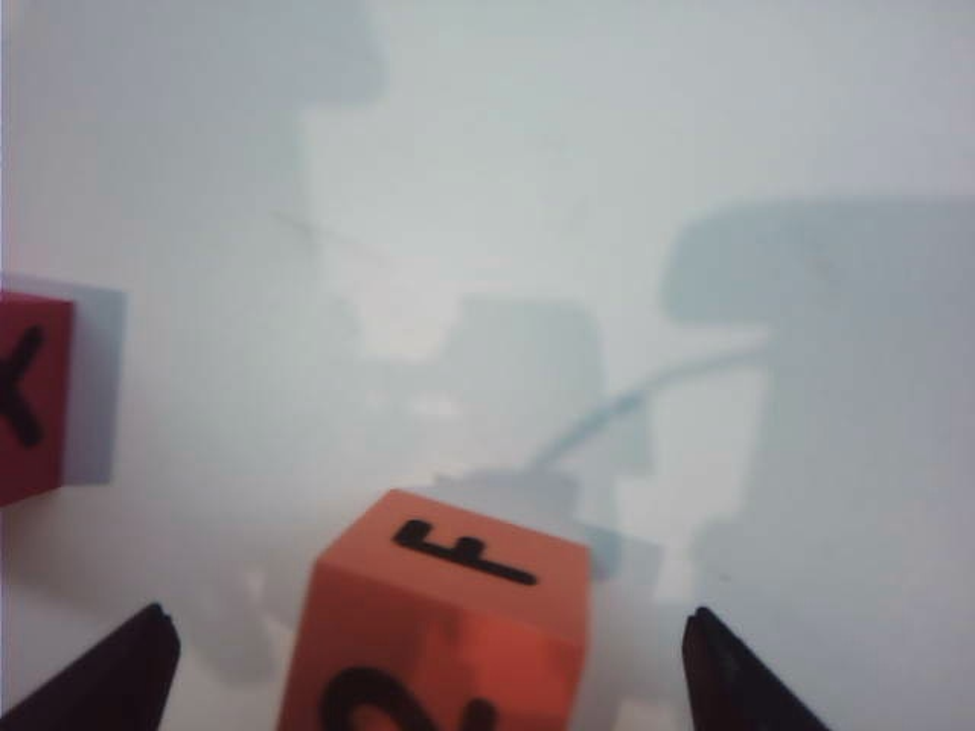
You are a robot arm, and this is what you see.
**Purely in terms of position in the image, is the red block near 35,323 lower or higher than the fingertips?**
Higher.

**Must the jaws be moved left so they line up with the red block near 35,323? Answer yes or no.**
Yes.

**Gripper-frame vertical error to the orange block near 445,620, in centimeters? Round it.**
2 cm down.

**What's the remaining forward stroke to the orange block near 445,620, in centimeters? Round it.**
Roughly 2 cm.

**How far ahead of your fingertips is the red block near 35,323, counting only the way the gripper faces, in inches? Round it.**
Roughly 3 in.

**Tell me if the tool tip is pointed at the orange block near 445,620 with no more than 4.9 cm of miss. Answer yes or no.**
Yes.

